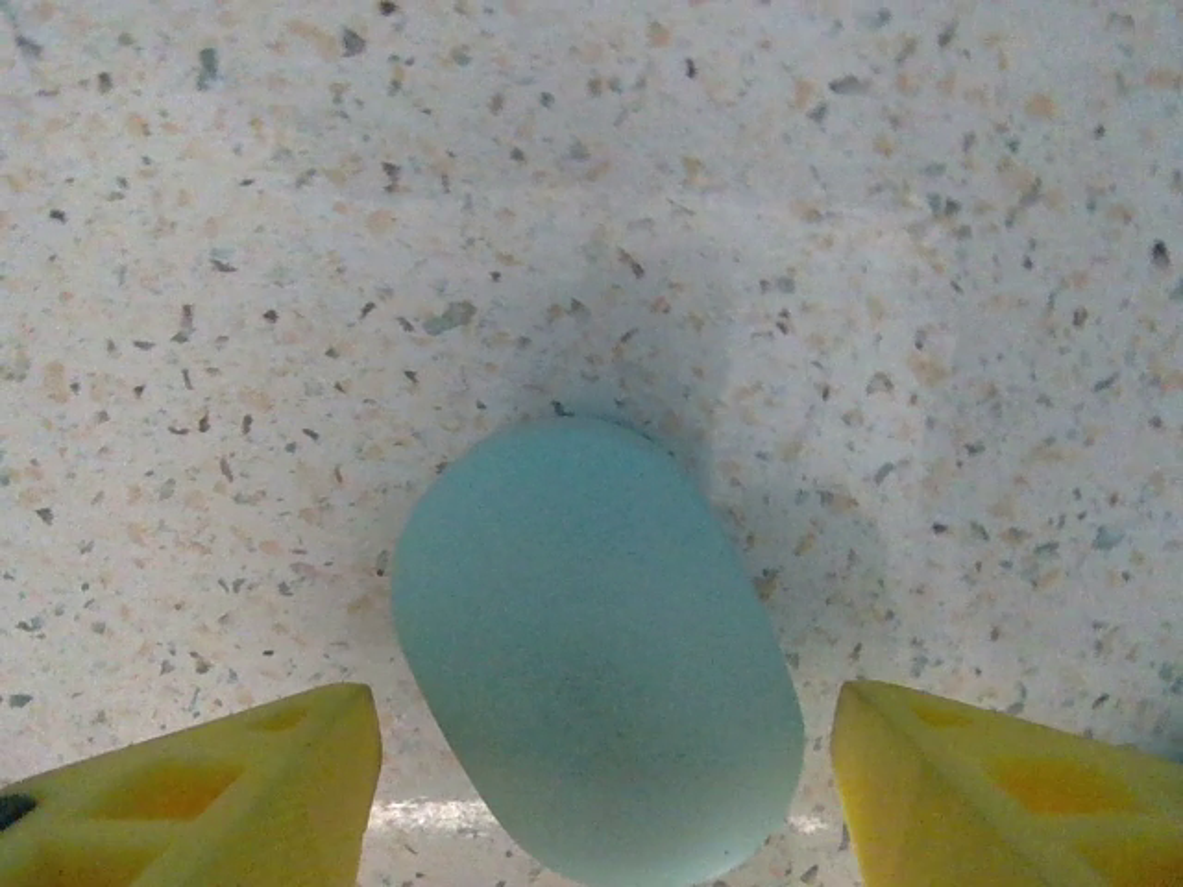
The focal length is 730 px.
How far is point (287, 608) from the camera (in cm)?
10.9
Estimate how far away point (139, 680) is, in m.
0.112
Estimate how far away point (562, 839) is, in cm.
7.8
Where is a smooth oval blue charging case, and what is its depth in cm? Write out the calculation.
Position in the image: (585, 629)
Endpoints: (446, 735), (750, 583)
Size in pixels = sqrt((750 - 446)**2 + (735 - 583)**2) = 340 px
True size ~ 3.9 cm
Depth = focal length * true size / size in pixels = 730 * 3.9 / 340 = 8.4 cm
